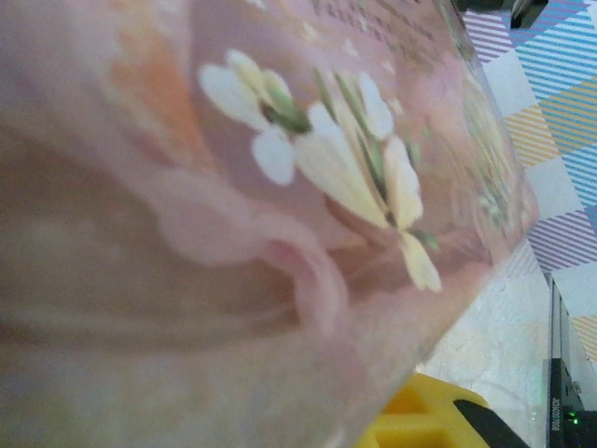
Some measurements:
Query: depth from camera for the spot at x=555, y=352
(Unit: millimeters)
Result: ~449 mm
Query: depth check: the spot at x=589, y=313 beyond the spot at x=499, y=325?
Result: Yep
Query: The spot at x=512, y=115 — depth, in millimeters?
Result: ~563 mm
